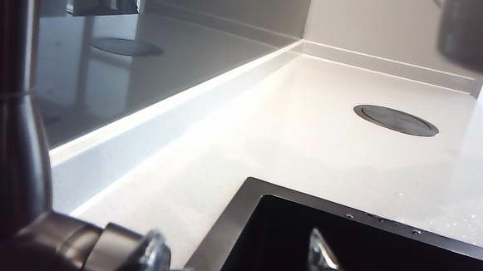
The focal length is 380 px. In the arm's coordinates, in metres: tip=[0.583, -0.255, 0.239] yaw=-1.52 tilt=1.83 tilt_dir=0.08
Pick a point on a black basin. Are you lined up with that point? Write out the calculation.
Black basin: at (390, 261)
Going straight down, the gripper lands: below the picture
Error right in the picture ≈ 0.140 m
Error up in the picture ≈ 0.232 m
Picture right, in the arm's axes = (cos(yaw), sin(yaw)) = (cos(-1.52), sin(-1.52)) = (0.051, -0.999)
Picture up, in the arm's axes = (-sin(yaw), cos(yaw)) = (0.999, 0.051)
Move = error right * picture right + error up * picture up = 0.140 * (0.051, -0.999) + 0.232 * (0.999, 0.051) = (0.239, -0.128) m
Goal = tip + move = (0.583, -0.255) + (0.239, -0.128) = (0.822, -0.383) m
Distance to move = sqrt(0.239^2 + (-0.128)^2) = 0.271 m
Lined up (within 0.02 m)? 0.271 >= 0.02, so no
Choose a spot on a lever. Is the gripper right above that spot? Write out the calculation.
Lever: at (91, 252)
Going straight down, the gripper lands: below the picture
Error right in the picture ≈ -0.057 m
Error up in the picture ≈ 0.043 m
Picture right, in the arm's axes = (cos(yaw), sin(yaw)) = (cos(-1.52), sin(-1.52)) = (0.051, -0.999)
Picture up, in the arm's axes = (-sin(yaw), cos(yaw)) = (0.999, 0.051)
Move = error right * picture right + error up * picture up = -0.057 * (0.051, -0.999) + 0.043 * (0.999, 0.051) = (0.040, 0.059) m
Goal = tip + move = (0.583, -0.255) + (0.040, 0.059) = (0.623, -0.196) m
Distance to move = sqrt(0.040^2 + 0.059^2) = 0.071 m
Lined up (within 0.02 m)? 0.071 >= 0.02, so no
